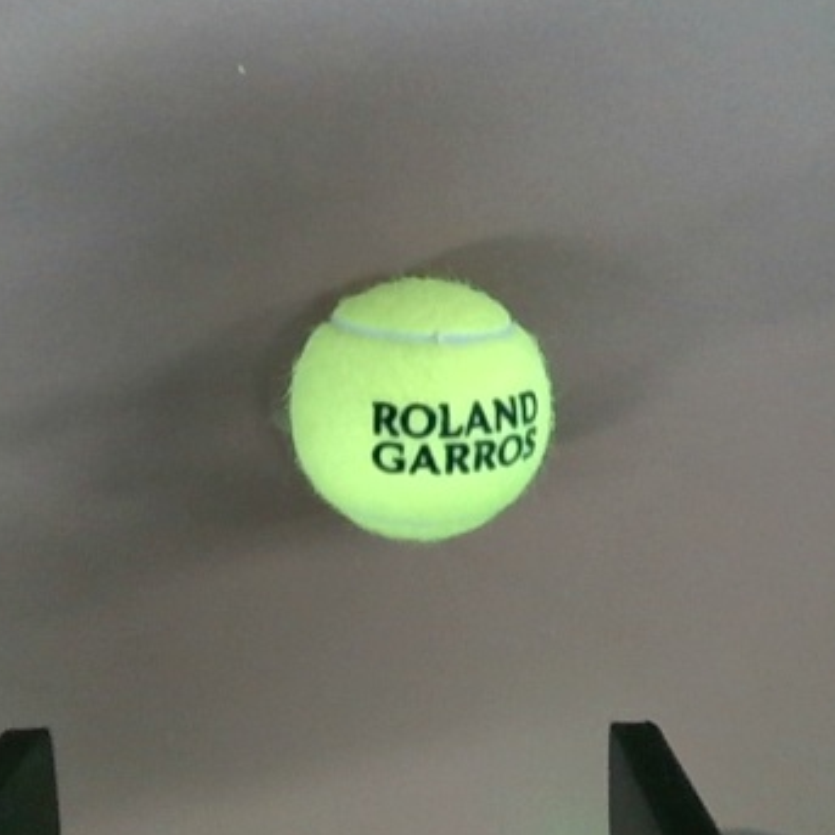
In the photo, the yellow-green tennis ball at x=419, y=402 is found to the right of the gripper.
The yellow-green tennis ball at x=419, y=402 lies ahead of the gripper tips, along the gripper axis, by 6 centimetres.
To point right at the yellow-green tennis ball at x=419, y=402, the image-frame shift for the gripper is up.
